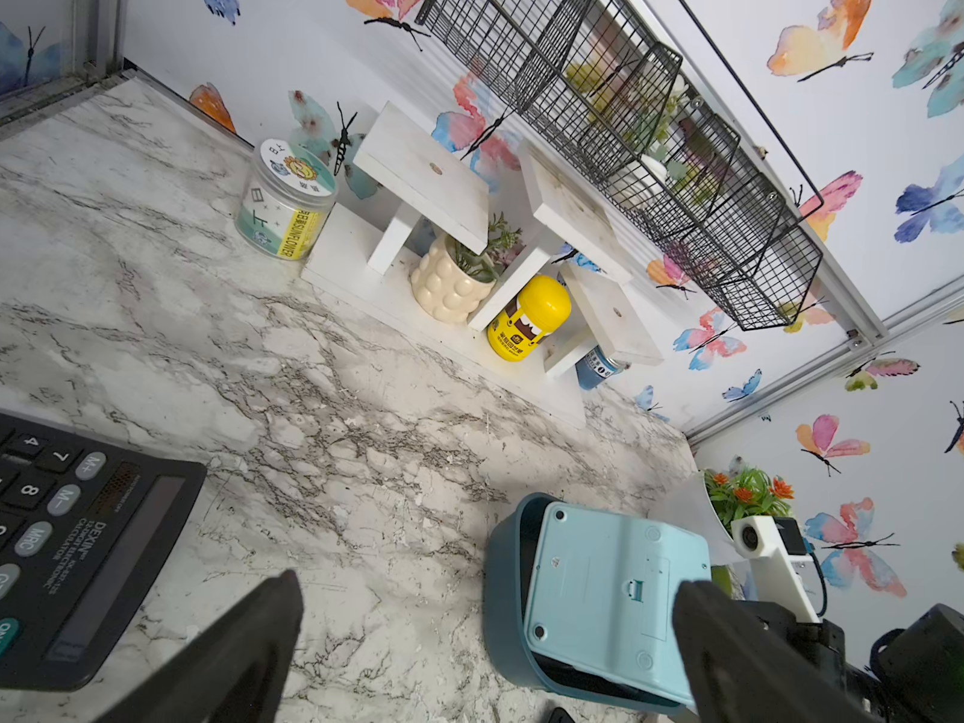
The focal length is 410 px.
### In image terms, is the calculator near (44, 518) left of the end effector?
yep

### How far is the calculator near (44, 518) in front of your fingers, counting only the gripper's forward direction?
0.107 metres

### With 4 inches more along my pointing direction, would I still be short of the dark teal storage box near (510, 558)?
yep

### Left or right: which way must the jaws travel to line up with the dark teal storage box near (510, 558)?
right

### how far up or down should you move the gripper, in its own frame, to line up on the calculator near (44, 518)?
down 0.087 metres

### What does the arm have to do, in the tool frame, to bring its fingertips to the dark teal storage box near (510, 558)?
right 0.023 metres, down 0.228 metres, forward 0.198 metres

